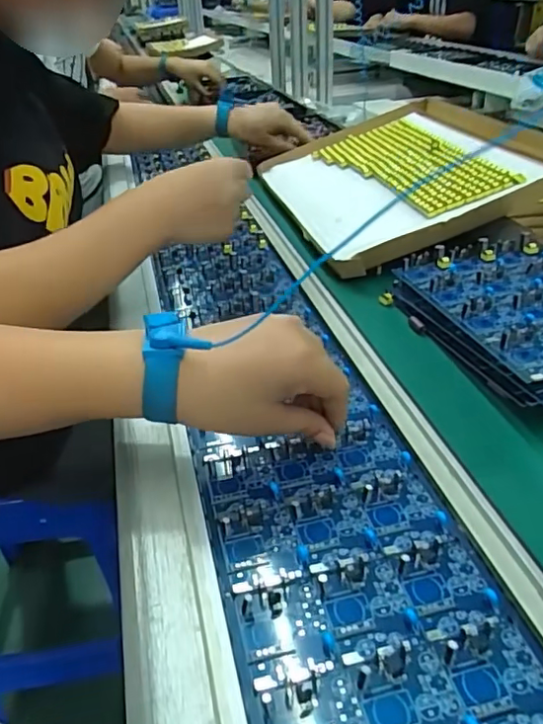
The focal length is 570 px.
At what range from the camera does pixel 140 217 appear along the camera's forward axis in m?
0.479

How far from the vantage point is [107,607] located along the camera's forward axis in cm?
111.6

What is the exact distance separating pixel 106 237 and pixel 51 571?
925mm

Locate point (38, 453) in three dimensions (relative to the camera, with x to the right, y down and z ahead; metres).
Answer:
(-0.271, 0.106, 0.655)

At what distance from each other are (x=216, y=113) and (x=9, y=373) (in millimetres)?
648

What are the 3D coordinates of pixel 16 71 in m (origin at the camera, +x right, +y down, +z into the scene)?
(-0.300, -0.341, 0.641)

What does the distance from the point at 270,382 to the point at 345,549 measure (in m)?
0.102

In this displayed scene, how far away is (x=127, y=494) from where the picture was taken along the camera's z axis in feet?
1.153

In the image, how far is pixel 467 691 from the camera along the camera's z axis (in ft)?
0.859

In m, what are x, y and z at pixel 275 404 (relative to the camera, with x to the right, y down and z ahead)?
(0.002, 0.025, 0.340)

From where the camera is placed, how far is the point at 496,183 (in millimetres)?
587

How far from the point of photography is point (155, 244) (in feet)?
1.638

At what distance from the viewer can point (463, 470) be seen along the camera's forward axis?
1.148ft

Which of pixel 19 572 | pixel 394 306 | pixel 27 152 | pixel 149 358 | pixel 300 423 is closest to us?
pixel 149 358

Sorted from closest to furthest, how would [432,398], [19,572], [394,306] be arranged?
[432,398], [394,306], [19,572]

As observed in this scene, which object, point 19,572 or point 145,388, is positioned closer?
point 145,388

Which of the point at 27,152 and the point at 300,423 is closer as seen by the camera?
the point at 300,423

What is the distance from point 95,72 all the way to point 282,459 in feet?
4.408

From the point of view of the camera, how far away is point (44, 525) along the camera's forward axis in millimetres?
755

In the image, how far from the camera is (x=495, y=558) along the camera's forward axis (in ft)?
1.030

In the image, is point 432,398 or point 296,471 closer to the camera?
point 296,471

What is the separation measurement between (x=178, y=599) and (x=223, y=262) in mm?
416

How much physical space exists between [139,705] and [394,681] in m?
0.114
